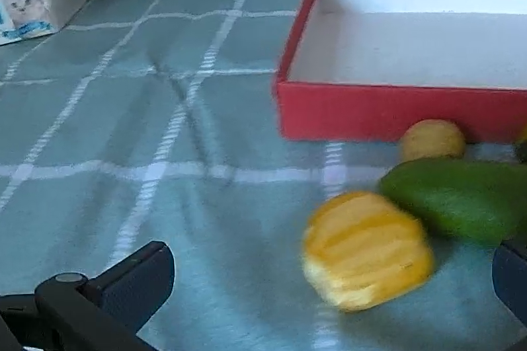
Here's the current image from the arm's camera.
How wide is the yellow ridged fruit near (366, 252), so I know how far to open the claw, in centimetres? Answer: Around 4.5 centimetres, I'd say.
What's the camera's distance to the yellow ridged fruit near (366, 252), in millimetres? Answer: Looks like 166 millimetres.
